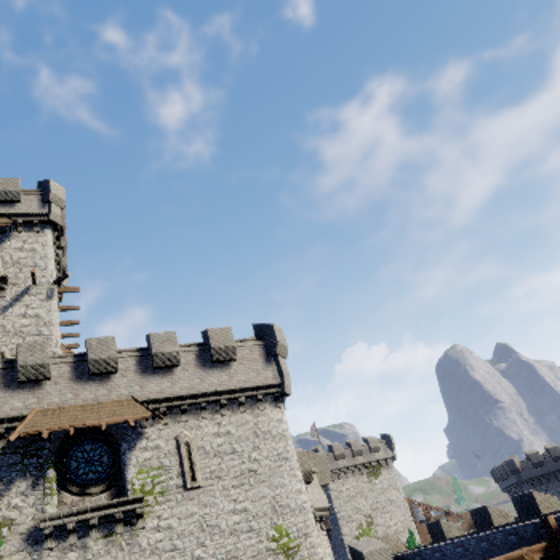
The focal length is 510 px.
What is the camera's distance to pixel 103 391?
927 inches

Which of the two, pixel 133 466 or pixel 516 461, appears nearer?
pixel 133 466

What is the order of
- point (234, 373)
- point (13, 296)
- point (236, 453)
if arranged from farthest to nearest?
point (13, 296)
point (234, 373)
point (236, 453)

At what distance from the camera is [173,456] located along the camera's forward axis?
76.2 ft

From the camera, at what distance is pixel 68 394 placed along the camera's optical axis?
2294 cm

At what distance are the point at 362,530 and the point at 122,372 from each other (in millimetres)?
43624

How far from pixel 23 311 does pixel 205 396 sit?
44.5ft

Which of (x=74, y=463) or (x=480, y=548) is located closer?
(x=480, y=548)

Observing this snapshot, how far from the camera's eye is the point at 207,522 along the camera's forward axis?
22065 mm

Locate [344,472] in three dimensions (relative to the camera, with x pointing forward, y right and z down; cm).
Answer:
(5958, 764, 2331)

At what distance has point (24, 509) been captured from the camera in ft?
65.9

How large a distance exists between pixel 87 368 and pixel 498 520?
20.7 metres

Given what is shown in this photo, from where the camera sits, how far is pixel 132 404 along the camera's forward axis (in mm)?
23417

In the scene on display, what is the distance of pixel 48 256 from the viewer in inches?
1310

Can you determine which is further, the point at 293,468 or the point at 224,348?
the point at 224,348

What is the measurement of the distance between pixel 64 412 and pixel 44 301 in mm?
11334

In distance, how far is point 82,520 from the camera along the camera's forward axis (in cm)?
2028

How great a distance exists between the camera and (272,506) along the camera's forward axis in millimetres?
23393

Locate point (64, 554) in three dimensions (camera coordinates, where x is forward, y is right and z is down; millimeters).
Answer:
(19647, -8723, 11162)

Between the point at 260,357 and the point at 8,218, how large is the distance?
19.2 metres

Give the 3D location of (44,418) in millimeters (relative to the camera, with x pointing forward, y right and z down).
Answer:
(21668, -10320, 6132)

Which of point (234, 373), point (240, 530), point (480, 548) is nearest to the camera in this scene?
point (480, 548)

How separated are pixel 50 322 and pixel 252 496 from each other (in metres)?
16.5
